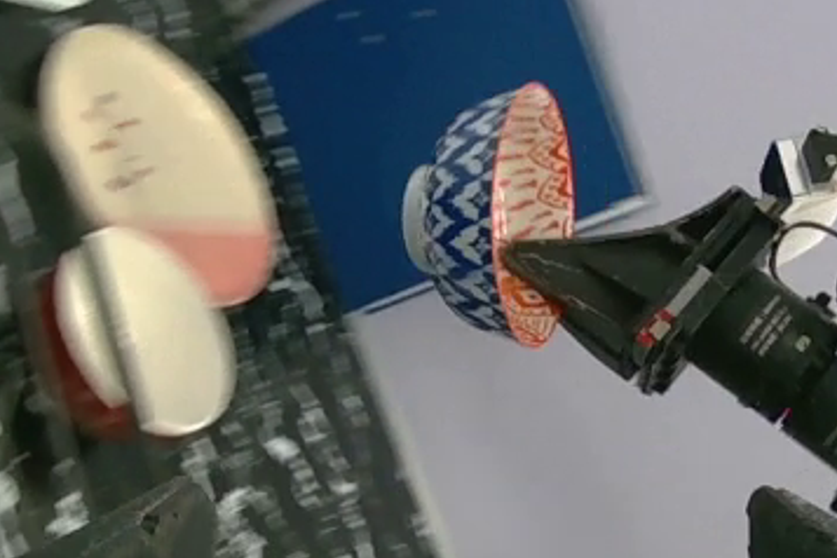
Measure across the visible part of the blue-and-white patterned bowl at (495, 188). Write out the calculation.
Real size ≈ 10.3 cm
Edge pixels: (488, 101), (488, 329)
Apparent size = 329 − 101 = 228 px
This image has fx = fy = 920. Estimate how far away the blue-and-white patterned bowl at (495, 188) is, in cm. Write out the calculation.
Distance from the camera = focal length × real size ÷ apparent size = 920 × 10.3 ÷ 228 = 41.6 cm
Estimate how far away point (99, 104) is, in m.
0.60
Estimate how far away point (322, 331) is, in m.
0.79
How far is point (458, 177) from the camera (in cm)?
40.5
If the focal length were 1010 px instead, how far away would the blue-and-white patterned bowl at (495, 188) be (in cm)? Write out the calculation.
Distance from the camera = focal length × real size ÷ apparent size = 1010 × 10.3 ÷ 228 = 45.6 cm
